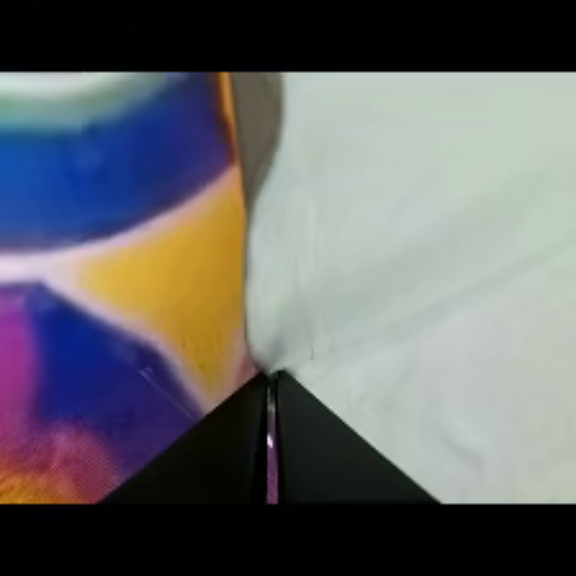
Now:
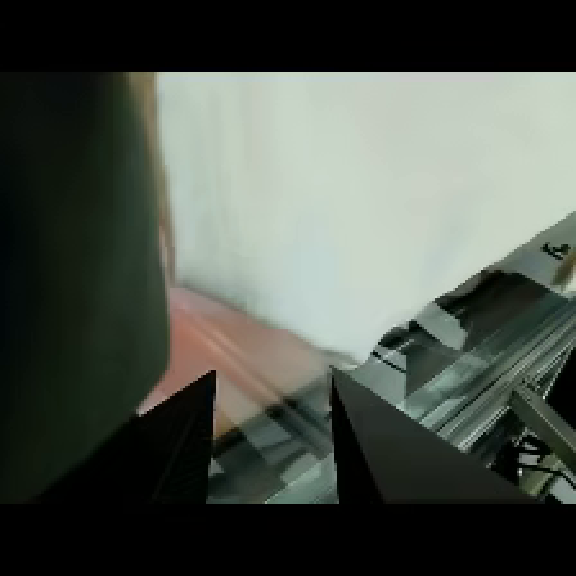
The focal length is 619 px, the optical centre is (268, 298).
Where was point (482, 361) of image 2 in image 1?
out of view
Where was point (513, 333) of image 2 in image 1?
out of view
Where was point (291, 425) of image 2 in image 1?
out of view
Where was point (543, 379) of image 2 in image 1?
out of view
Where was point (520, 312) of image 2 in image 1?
out of view
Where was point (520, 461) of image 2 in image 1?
out of view
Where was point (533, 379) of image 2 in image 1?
out of view
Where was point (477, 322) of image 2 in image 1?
out of view
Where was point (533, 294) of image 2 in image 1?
out of view
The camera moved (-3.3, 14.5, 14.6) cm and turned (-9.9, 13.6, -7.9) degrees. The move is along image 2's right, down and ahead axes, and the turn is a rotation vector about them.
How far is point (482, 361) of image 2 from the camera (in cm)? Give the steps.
Match in image 1: out of view, so can't triangulate
Depth ~ 47.2 cm
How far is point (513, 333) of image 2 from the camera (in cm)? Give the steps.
Match in image 1: out of view, so can't triangulate
Depth ~ 49.0 cm
